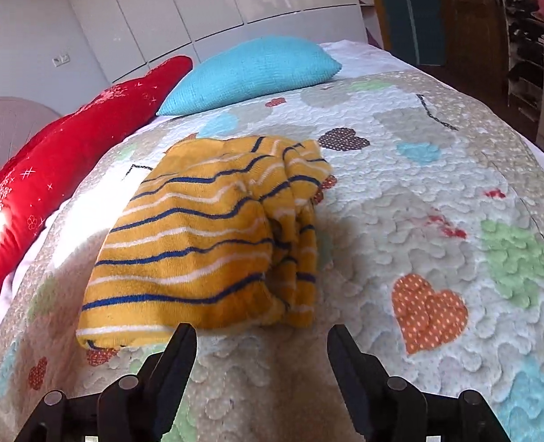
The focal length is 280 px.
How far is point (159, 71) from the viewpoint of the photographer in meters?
0.983

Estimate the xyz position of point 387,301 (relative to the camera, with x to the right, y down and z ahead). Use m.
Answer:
(0.081, 0.054, 0.173)

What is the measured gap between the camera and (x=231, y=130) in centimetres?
48.8

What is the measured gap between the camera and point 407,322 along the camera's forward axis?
15.6cm

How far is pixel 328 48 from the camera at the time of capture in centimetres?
96.9

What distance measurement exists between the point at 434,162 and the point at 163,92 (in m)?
0.958

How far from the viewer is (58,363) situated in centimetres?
20.0

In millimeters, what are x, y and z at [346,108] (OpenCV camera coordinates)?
(122, -188, 415)

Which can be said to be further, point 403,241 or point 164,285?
point 403,241

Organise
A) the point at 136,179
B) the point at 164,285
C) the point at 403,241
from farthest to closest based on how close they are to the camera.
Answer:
1. the point at 136,179
2. the point at 403,241
3. the point at 164,285

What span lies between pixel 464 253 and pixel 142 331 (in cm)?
24.7

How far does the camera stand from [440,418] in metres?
0.053

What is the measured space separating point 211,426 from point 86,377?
5.69 inches

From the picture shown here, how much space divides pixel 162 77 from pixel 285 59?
0.671 metres

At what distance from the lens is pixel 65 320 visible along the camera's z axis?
249 mm

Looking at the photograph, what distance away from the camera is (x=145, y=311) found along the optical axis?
15.5 centimetres

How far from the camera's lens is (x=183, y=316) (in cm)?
14.8

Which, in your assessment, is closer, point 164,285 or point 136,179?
point 164,285

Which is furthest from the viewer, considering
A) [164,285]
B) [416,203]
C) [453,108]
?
[453,108]

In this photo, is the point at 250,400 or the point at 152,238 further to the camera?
the point at 152,238

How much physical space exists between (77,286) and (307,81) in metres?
0.569

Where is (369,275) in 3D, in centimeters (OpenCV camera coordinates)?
(7.3, 3.9, 19.3)

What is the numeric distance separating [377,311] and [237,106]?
509mm
